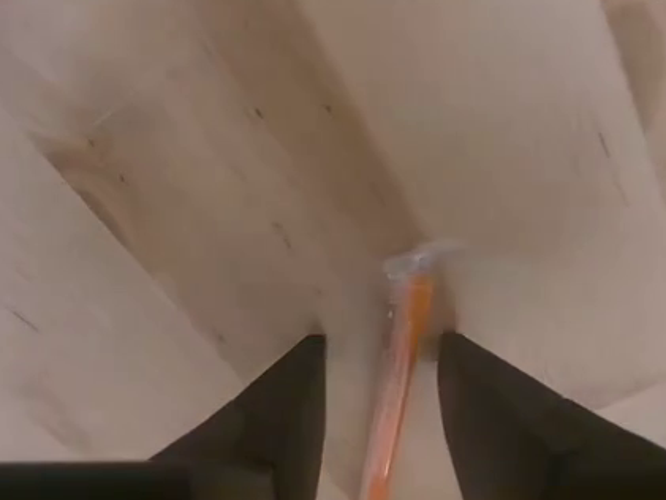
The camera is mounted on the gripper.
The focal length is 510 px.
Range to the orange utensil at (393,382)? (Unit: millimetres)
112 millimetres

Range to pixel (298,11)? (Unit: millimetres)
82 millimetres

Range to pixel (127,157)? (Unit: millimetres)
91 millimetres

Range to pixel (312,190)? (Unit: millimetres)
94 millimetres

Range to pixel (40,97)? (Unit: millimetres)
86 millimetres

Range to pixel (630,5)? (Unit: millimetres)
82 millimetres

